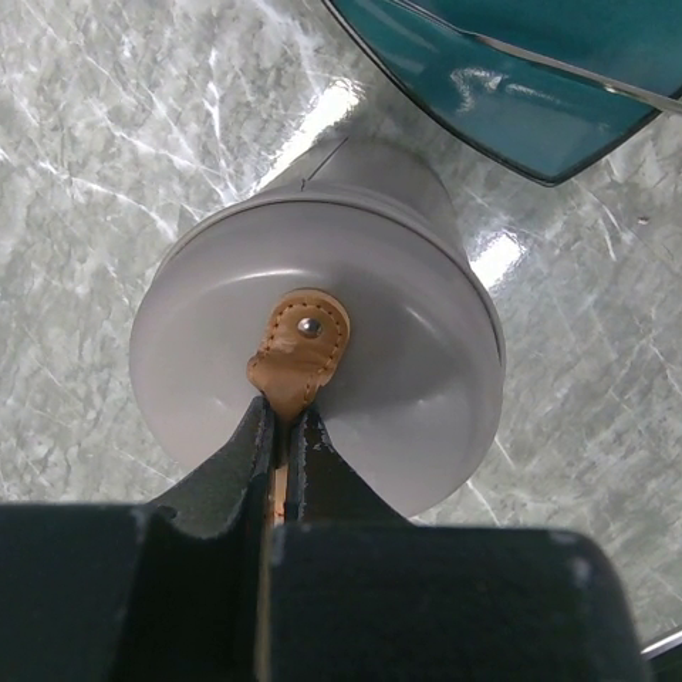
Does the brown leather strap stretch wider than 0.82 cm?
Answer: yes
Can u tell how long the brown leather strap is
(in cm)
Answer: 3.1 cm
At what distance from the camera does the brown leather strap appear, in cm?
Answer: 13.4 cm
